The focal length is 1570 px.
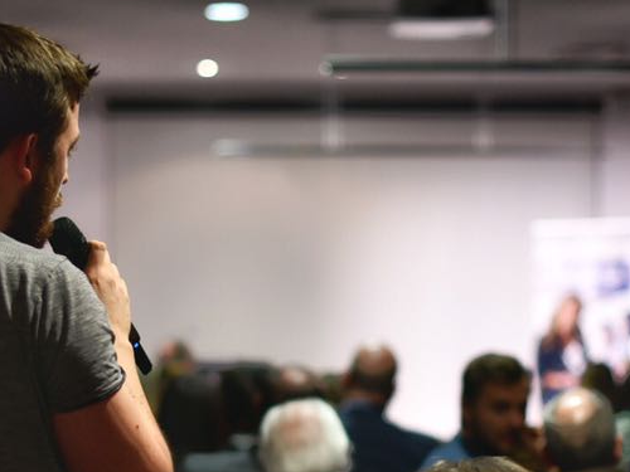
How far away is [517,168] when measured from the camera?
44.8 feet

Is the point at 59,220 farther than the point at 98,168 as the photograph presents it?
No

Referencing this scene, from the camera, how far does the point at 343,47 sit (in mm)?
10838

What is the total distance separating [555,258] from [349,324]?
193 cm

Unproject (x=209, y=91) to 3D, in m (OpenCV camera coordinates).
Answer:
(-0.88, -1.20, 13.10)

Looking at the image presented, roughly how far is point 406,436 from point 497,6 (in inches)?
184

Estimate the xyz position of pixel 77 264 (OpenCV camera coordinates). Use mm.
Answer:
(-262, 32, 1725)

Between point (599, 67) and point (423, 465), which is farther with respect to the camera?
point (599, 67)

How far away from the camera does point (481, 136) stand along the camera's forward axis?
1359 cm

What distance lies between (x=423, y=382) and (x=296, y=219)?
5.88 feet

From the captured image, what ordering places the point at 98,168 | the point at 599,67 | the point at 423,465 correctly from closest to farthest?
1. the point at 423,465
2. the point at 599,67
3. the point at 98,168

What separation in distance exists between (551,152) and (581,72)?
6.79 metres

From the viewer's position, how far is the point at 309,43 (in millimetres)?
10709

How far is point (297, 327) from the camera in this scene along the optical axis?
13.5 meters

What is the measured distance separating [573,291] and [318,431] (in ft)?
30.7

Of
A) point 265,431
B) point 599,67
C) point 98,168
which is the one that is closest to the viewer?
point 265,431

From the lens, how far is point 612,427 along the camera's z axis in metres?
3.89

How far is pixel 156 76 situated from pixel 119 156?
4.30ft

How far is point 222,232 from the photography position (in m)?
13.4

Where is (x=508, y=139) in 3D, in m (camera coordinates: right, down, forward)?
(1.67, -0.83, 13.62)

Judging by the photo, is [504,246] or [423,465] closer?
[423,465]

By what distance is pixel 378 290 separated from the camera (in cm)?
1357

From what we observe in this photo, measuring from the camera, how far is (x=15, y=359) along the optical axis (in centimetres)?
153
